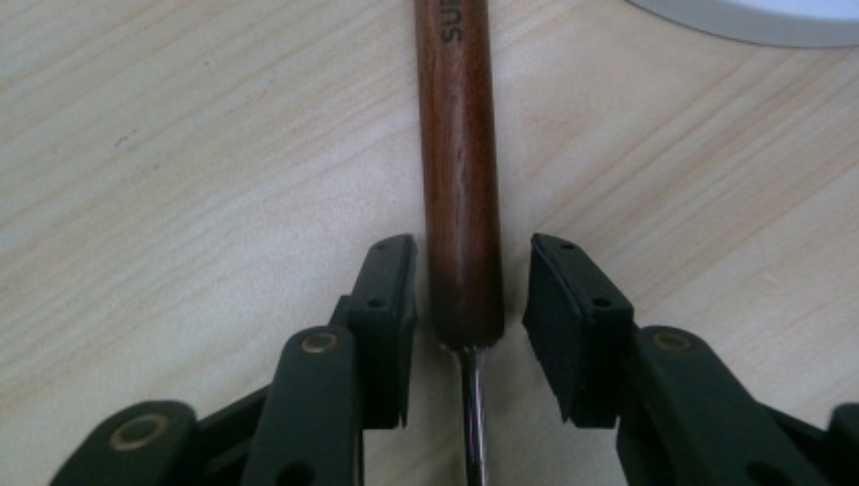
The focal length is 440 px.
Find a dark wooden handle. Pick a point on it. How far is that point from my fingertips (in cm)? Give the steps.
Where the fingertips would meet: at (467, 272), depth ≈ 11.4 cm
Dark wooden handle: at (454, 71), depth ≈ 10.3 cm
Forward = object depth − fingertip depth = 10.3 − 11.4 = -1.1 cm
Right of the fingertips ≈ -0.4 cm
Down from the fingertips ≈ -4.8 cm
Total distance = √(forward² + right² + down²) = √((-1.1)² + (-0.4)² + (-4.8)²) = 4.9 cm
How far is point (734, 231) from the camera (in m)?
0.12
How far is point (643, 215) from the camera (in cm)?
11.6
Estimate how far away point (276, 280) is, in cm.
11.3
